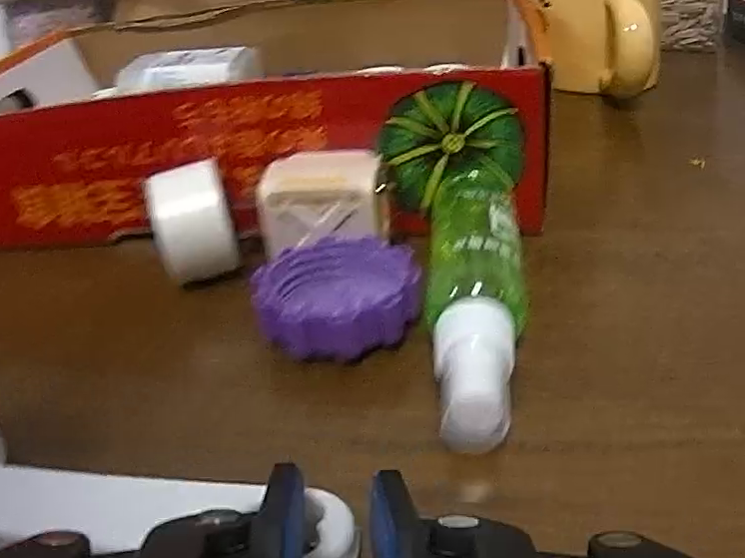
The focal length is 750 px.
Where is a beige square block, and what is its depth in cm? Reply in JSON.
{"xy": [322, 196], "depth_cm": 26.5}
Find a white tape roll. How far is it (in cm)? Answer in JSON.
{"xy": [192, 216], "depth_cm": 26.6}
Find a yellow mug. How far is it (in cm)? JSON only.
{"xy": [596, 26], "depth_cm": 42.2}
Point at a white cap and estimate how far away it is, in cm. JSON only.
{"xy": [475, 367], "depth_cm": 19.5}
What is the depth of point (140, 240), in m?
0.335
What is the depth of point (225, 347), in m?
0.254
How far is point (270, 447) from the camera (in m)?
0.209
